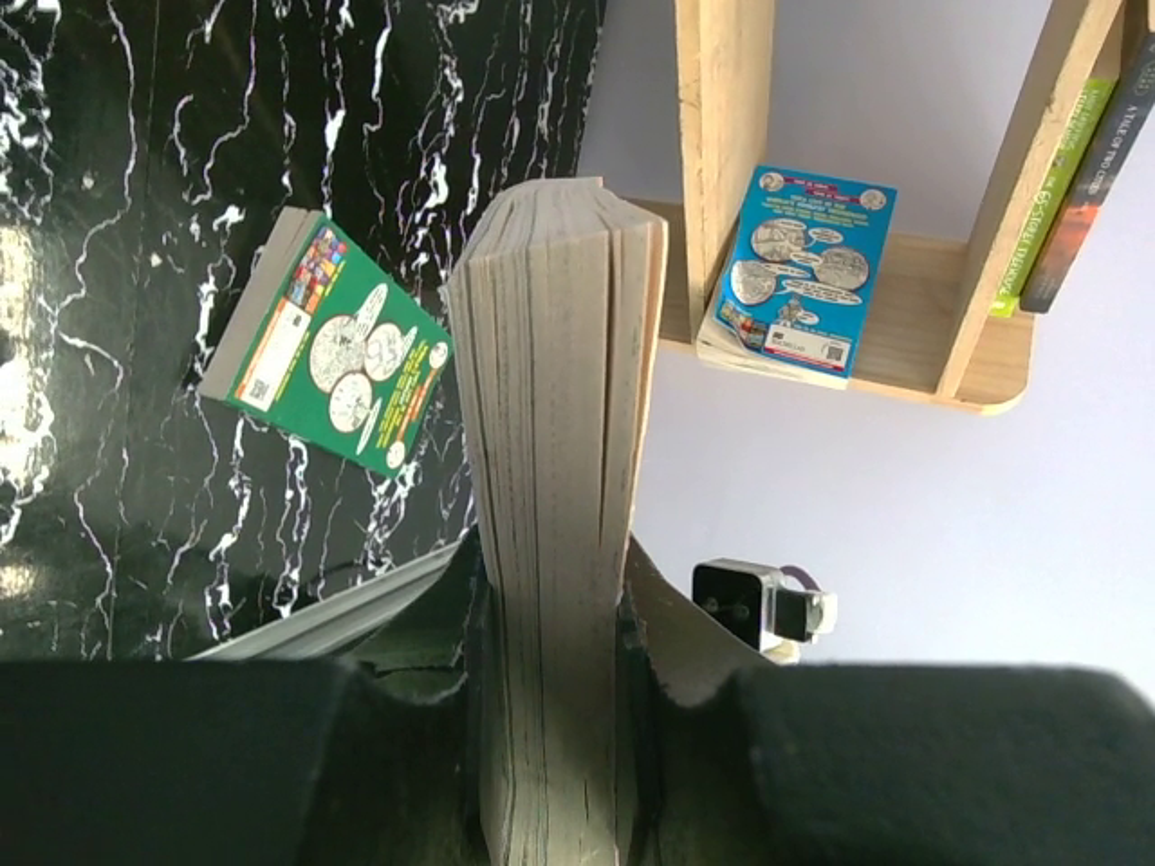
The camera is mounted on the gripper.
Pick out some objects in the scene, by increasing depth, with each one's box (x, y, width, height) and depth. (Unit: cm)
- black book: [1020, 0, 135, 314], 41.2 cm
- green book: [991, 78, 126, 240], 42.1 cm
- green book: [199, 207, 252, 269], 46.8 cm
- blue book: [698, 166, 199, 220], 60.7 cm
- wooden shelf: [639, 0, 485, 415], 60.7 cm

